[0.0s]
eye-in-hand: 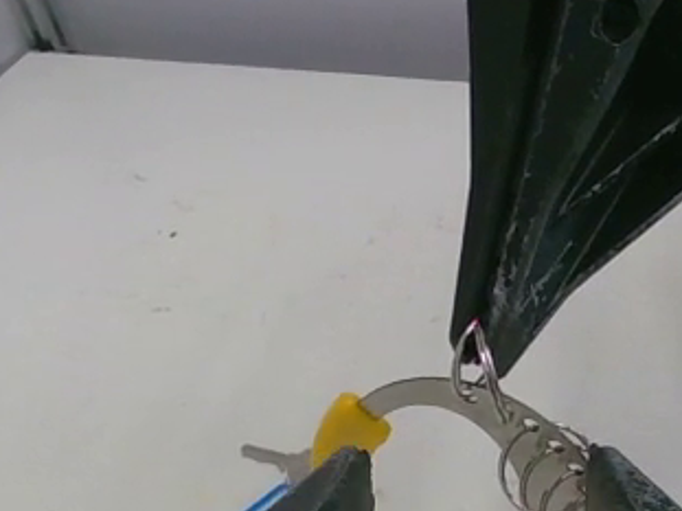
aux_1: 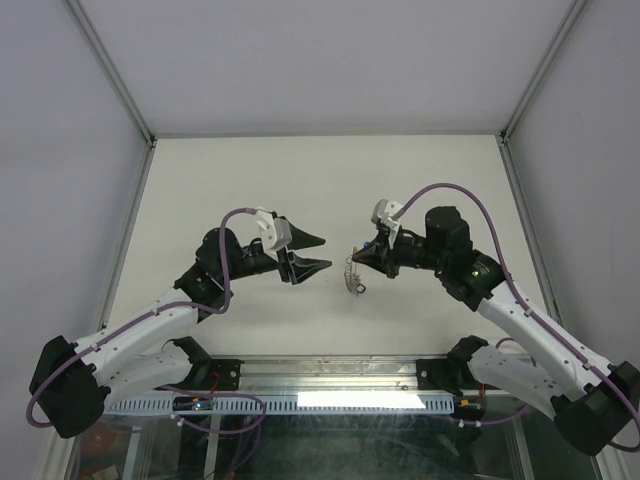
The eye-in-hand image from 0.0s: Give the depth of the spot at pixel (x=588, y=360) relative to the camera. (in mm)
478
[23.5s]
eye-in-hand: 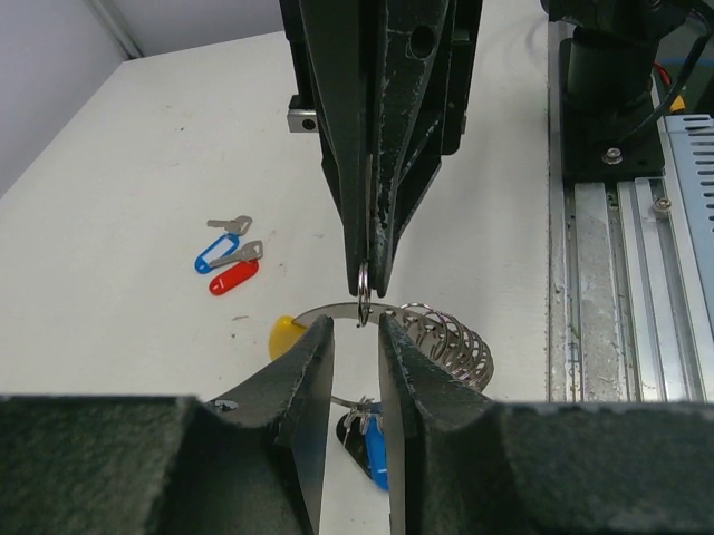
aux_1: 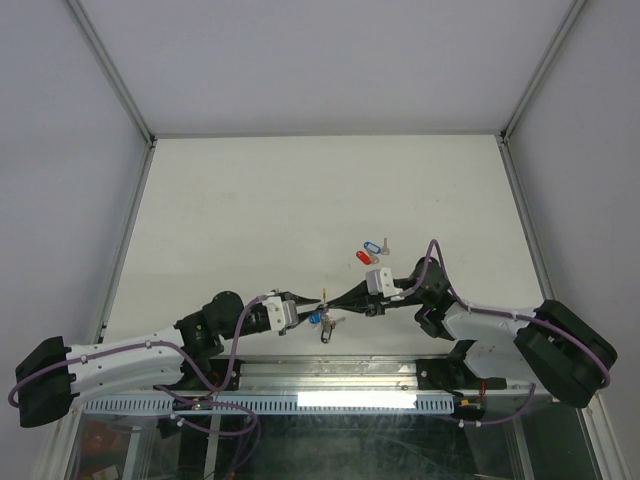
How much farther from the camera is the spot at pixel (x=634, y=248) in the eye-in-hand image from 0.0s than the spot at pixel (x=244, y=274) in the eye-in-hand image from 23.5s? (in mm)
159
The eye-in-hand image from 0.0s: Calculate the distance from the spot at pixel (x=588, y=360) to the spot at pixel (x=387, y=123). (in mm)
288
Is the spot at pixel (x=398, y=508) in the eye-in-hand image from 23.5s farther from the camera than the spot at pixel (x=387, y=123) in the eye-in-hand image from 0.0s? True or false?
false
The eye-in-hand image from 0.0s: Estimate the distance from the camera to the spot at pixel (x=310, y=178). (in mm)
654
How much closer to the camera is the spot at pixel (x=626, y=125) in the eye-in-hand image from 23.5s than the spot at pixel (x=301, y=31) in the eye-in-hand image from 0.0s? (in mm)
471
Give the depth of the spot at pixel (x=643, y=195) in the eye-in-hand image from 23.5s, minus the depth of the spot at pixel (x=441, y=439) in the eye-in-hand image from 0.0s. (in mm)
-129
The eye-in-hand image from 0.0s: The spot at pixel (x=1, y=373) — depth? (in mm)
548
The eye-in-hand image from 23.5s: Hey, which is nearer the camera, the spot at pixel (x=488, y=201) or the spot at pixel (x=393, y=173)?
spot at pixel (x=393, y=173)
